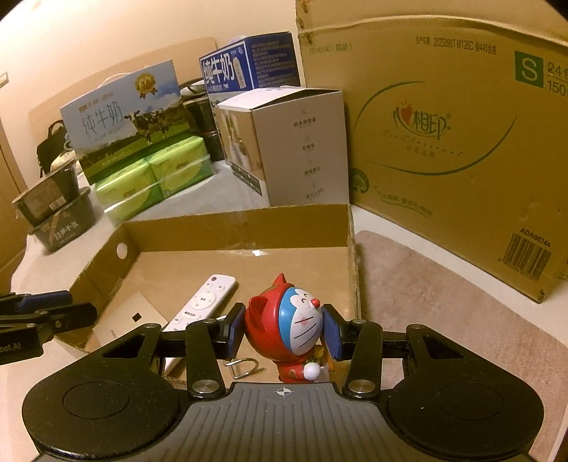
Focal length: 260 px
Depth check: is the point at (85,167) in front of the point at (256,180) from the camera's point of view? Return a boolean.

False

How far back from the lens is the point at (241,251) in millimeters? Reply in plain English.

The camera's distance to the point at (241,251) comes out to 358 mm.

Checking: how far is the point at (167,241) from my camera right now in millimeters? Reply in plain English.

The camera sees the point at (167,241) at a depth of 370 mm.

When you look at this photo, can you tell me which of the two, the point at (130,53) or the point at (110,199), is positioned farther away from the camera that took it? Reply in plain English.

Of the point at (130,53) and the point at (110,199), the one sitting further away is the point at (130,53).

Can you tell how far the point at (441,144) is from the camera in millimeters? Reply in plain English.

The point at (441,144) sits 233 mm from the camera.

